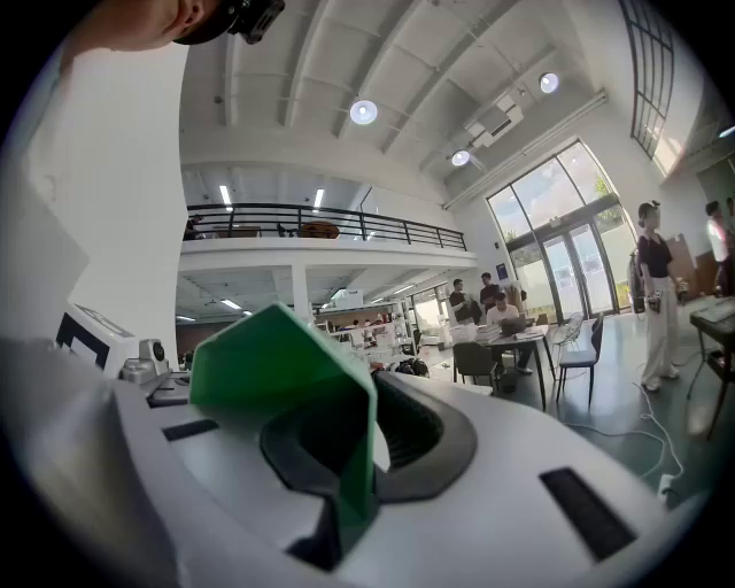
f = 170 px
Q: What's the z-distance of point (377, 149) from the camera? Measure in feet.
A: Point (377, 149) lies at roughly 14.7 ft from the camera.
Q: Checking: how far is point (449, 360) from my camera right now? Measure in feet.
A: The range from the camera to point (449, 360) is 12.9 ft.
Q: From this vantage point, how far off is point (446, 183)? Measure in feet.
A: Seen from the camera, point (446, 183) lies at a depth of 18.4 ft.
